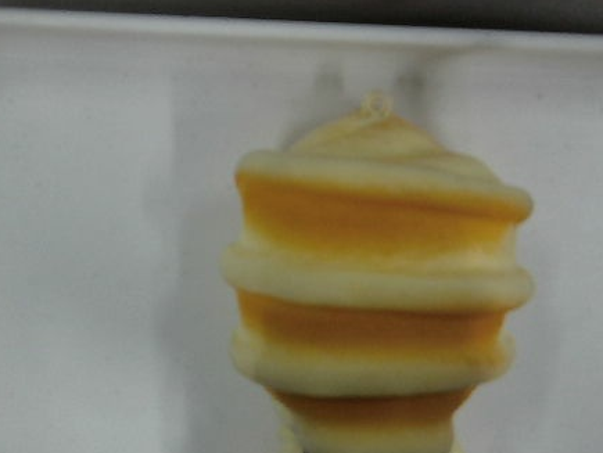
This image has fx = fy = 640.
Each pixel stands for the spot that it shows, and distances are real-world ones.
the spot at pixel (x=333, y=85) → the spot at pixel (x=560, y=254) length: 69 mm
straight-line distance the spot at pixel (x=419, y=227) to the spot at pixel (x=532, y=146): 45 mm
the spot at pixel (x=76, y=234) camera range: 152 mm
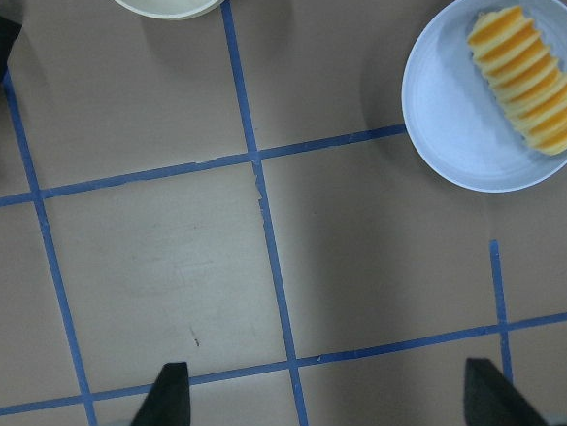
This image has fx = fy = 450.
the spot at pixel (x=223, y=51) → the spot at pixel (x=65, y=4) length: 167 mm
straight-line distance the spot at pixel (x=250, y=343) to the spot at pixel (x=535, y=419): 427 mm
the spot at pixel (x=250, y=343) camera range: 514 mm
